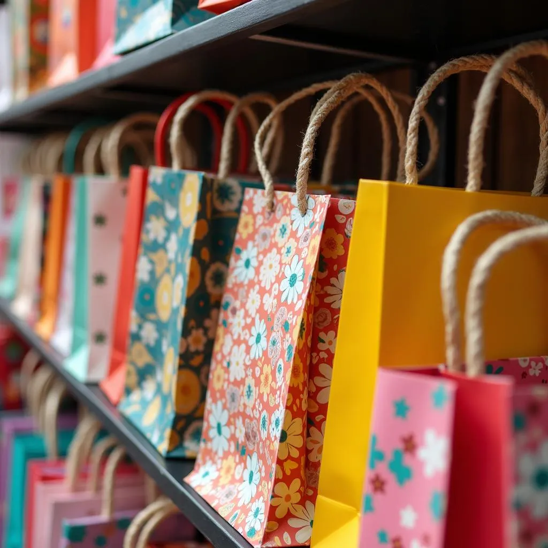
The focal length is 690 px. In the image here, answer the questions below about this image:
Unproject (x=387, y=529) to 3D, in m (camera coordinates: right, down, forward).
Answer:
(0.08, 0.17, 0.47)

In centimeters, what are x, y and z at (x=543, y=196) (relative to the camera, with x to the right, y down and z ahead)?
(23, -7, 58)

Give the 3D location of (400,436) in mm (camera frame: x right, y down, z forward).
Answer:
(84, 109, 458)

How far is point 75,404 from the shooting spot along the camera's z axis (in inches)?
76.6

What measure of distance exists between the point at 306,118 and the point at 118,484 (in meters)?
0.74

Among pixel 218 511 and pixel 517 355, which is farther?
pixel 218 511

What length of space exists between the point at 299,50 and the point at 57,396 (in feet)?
3.17

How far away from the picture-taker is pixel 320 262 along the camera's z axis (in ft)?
2.16

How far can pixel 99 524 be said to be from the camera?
111 cm

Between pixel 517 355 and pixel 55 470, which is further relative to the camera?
pixel 55 470

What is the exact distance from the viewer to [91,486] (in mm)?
1270

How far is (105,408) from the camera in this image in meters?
1.06

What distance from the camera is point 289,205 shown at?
0.70 meters

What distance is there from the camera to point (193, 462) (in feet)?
2.85

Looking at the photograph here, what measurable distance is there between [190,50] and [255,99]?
0.40ft

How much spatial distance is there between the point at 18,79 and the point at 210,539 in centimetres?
145

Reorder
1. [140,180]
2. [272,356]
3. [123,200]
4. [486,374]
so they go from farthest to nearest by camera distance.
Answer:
[123,200], [140,180], [272,356], [486,374]

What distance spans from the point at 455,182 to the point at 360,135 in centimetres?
29

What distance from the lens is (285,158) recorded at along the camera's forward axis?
1.37 meters

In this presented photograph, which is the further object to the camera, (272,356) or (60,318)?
(60,318)

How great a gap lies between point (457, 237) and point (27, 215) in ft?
5.02

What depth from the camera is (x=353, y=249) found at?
1.80 feet

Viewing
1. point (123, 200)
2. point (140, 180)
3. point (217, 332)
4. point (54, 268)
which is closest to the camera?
point (217, 332)
